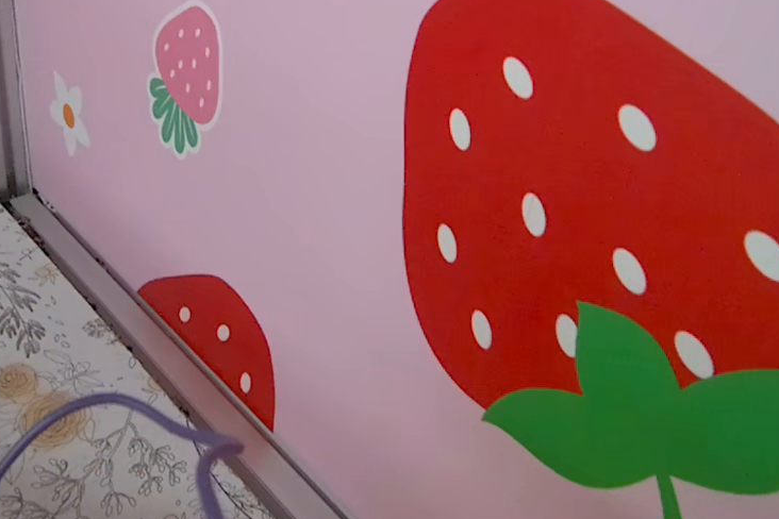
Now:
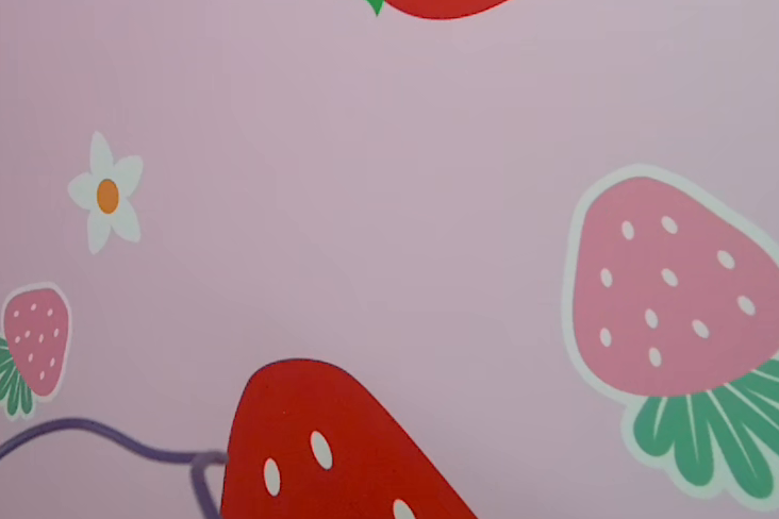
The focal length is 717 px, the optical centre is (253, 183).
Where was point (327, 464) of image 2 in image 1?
[526, 92]
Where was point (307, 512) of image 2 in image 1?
[505, 157]
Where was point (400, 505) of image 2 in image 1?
[629, 112]
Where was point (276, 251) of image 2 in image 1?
out of view
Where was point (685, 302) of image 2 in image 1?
out of view
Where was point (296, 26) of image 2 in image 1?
out of view
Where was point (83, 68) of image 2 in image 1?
out of view
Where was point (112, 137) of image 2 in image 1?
out of view
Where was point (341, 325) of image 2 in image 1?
out of view
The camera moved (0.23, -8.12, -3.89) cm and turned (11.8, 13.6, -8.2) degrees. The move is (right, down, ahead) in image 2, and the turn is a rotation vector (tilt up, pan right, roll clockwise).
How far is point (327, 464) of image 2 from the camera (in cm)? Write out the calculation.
In image 1: (526, 92)
Lens distortion: small, but non-square pixels can throw off triangulation
Depth by eye ~ 31.5 cm
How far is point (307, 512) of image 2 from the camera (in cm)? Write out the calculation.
In image 1: (505, 157)
Lens distortion: small, but non-square pixels can throw off triangulation
Depth by eye ~ 32.3 cm
